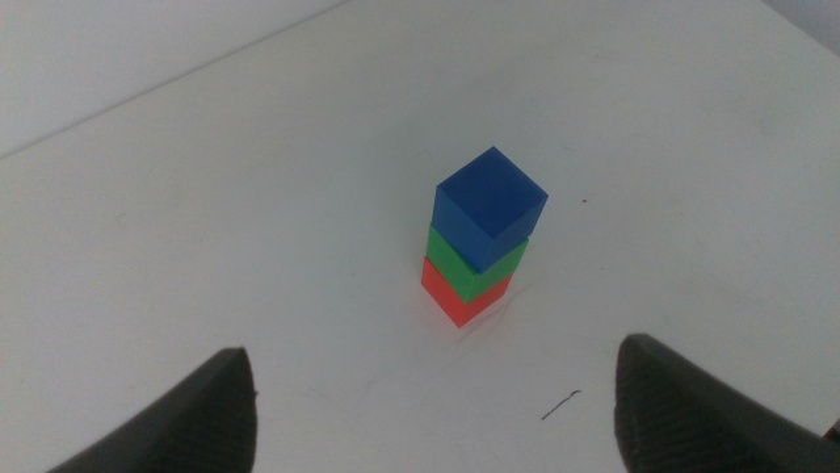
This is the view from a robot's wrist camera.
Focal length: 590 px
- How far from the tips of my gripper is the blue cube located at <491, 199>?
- 0.239 m
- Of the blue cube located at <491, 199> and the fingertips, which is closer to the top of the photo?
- the blue cube located at <491, 199>
